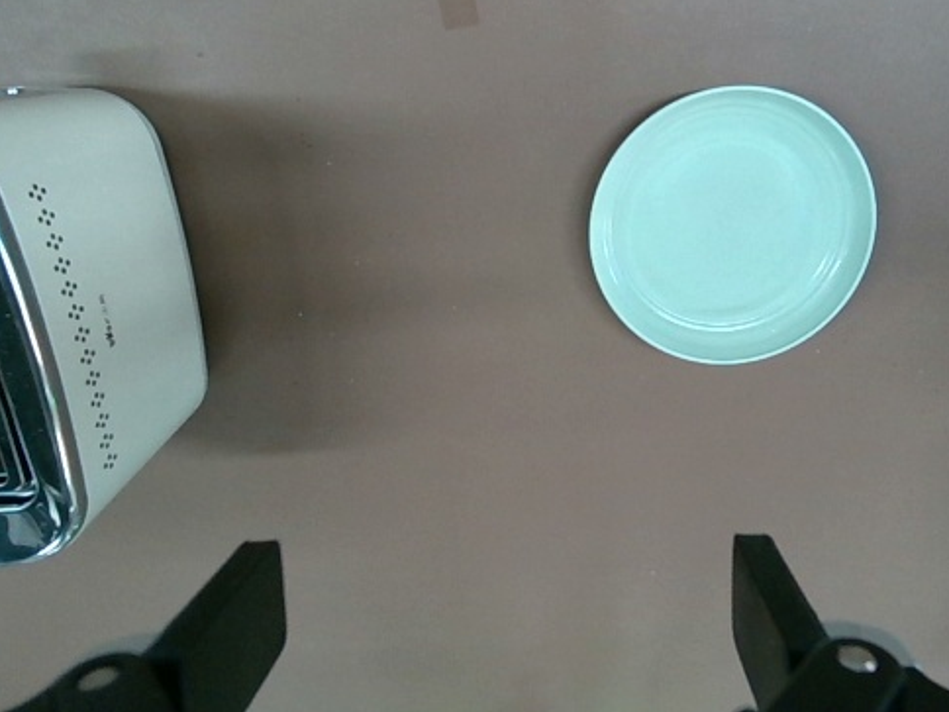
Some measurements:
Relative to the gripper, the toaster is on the left.
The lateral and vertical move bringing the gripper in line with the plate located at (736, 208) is 5.3 inches right and 2.8 inches up.
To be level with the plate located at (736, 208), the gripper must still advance 15.0 inches.
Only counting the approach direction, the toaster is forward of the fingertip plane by 9.3 inches.
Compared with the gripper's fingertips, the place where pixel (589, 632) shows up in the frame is lower.
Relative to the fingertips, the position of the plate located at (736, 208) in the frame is higher.
